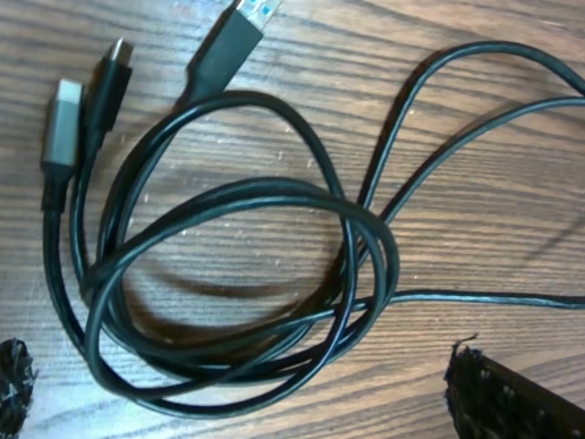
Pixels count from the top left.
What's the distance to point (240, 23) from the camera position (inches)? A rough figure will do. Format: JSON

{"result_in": 6}

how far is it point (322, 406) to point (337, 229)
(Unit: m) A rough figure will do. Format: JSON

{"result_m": 0.09}

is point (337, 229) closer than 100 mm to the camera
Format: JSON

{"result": false}

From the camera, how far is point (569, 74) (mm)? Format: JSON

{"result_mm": 200}

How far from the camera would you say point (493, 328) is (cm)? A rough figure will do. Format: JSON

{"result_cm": 24}

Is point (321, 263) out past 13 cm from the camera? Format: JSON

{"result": true}

